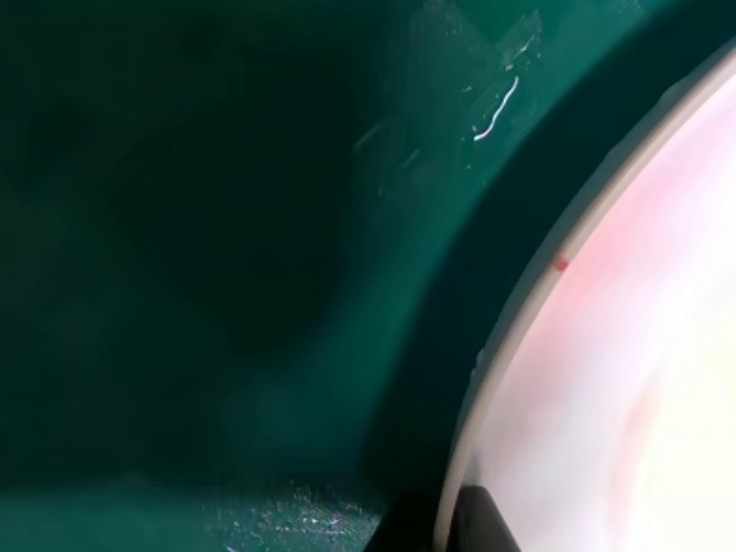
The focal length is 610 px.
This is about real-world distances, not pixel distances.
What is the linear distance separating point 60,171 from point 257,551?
62 mm

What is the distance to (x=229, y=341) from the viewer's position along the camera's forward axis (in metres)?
0.084

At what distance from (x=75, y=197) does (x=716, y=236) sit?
0.086m

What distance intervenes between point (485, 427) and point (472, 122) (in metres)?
0.044

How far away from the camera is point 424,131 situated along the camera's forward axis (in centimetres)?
7.6

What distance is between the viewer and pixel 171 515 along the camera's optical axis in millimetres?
93

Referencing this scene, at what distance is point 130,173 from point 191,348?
2.4 cm

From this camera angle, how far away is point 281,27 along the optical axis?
0.072m

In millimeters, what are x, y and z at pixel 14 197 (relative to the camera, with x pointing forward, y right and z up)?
(75, -40, 9)

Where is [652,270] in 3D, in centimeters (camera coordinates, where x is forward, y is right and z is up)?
(8.5, 4.2, 0.1)

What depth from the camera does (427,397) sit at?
0.089m

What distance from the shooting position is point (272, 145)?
0.076m

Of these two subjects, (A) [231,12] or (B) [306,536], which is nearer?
(A) [231,12]

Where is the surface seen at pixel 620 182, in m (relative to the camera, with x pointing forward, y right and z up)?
(0.081, 0.035, 0.013)

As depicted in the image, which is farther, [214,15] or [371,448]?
[371,448]

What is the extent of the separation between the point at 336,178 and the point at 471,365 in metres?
0.033

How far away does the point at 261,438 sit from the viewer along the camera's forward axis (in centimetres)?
9.0

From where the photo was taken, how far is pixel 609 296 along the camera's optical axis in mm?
86

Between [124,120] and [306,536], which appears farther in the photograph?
[306,536]

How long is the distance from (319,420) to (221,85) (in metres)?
0.047

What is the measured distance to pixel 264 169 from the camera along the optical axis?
0.077 metres
